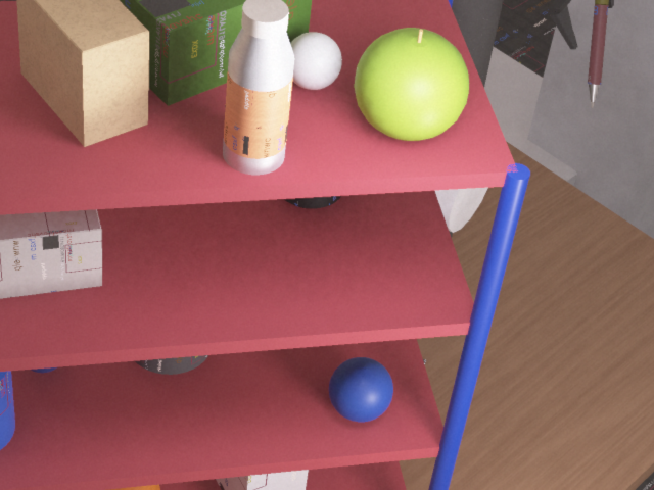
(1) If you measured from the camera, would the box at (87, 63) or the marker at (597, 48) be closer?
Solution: the box
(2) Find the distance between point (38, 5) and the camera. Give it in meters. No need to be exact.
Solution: about 1.0 m
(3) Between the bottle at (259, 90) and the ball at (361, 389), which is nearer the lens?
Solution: the bottle
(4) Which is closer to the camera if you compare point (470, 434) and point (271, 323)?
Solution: point (271, 323)
